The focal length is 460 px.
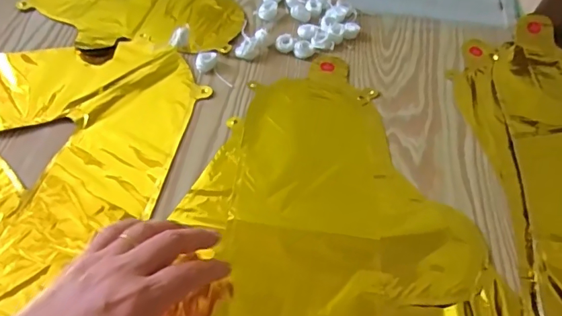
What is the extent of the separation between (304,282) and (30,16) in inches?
16.75

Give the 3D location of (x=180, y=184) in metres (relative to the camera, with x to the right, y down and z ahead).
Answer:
(-0.087, 0.023, 0.401)

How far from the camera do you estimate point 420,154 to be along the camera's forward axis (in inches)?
17.29

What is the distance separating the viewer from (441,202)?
1.336 ft

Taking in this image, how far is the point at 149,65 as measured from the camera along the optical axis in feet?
1.593

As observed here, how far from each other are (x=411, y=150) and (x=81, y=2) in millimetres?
414

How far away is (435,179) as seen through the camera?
1.386ft

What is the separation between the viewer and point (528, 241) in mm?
392

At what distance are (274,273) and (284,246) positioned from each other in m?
0.025

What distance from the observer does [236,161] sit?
0.417 meters

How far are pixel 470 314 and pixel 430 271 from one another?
41 mm

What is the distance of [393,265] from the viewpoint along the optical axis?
1.201 feet

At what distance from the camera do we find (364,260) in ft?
1.211

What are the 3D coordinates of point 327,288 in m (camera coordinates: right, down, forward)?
(0.036, 0.100, 0.353)

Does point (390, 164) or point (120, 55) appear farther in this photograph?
point (120, 55)

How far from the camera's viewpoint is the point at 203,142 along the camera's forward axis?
1.411 feet

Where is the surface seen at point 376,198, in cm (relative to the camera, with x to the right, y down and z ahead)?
(8.3, 3.5, 40.2)

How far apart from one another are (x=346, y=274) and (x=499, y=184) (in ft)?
0.577

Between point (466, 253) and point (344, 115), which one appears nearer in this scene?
point (466, 253)

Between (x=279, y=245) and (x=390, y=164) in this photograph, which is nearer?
(x=279, y=245)

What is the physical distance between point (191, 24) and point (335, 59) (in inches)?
6.68

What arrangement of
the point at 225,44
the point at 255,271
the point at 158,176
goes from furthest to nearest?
the point at 225,44
the point at 158,176
the point at 255,271

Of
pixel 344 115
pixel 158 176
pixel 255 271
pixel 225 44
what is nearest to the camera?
pixel 255 271
